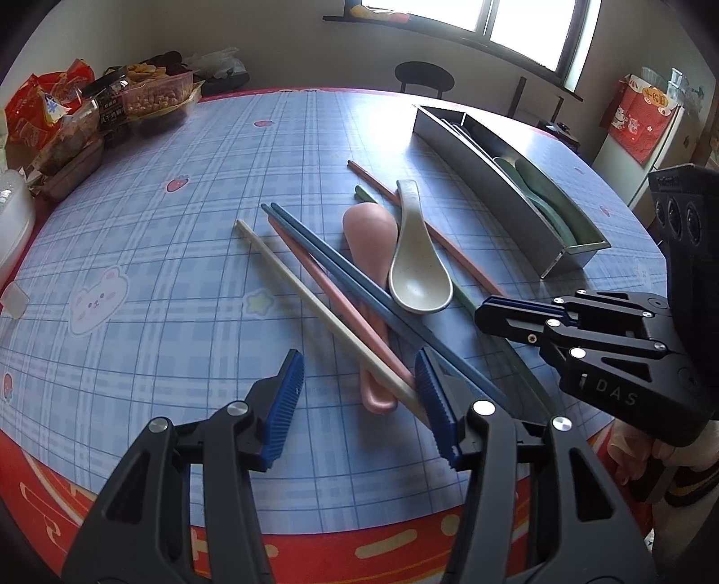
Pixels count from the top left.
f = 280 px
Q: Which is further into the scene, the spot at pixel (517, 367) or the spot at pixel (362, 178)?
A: The spot at pixel (362, 178).
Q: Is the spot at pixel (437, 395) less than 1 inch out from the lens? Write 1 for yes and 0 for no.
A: 0
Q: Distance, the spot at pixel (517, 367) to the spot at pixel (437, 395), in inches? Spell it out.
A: Four inches.
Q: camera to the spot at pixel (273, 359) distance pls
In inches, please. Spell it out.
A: Five inches.
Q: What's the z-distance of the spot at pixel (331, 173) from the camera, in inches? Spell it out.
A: Ten inches.
